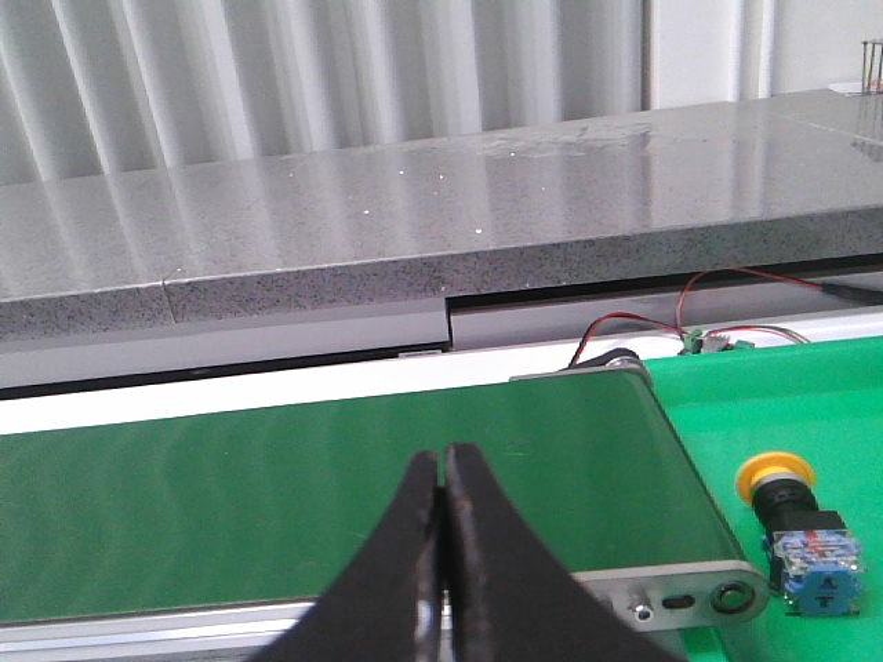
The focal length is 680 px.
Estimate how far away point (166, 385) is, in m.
0.606
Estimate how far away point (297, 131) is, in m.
1.024
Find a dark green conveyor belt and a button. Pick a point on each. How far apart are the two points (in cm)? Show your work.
Dark green conveyor belt: at (331, 497), depth ≈ 32.4 cm
Button: at (805, 531), depth ≈ 31.9 cm
Gap across the image ≈ 22.2 cm
Depth gap = 32.4 − 31.9 = 0.5 cm
Total distance = √(gap across the image² + depth gap²) = √(22.2² + 0.5²) = 22.2 cm
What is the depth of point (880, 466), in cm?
39.5
